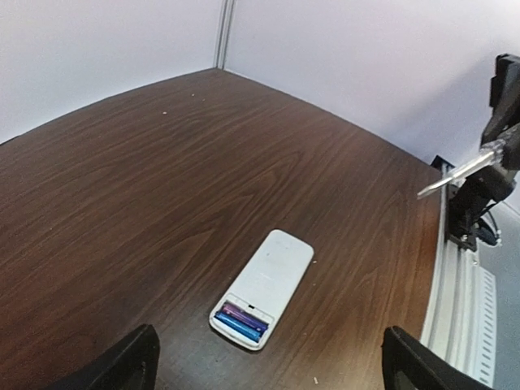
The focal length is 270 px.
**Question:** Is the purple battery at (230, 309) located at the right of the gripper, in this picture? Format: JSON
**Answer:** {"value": false}

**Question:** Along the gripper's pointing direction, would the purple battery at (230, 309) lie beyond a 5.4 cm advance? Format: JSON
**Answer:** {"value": true}

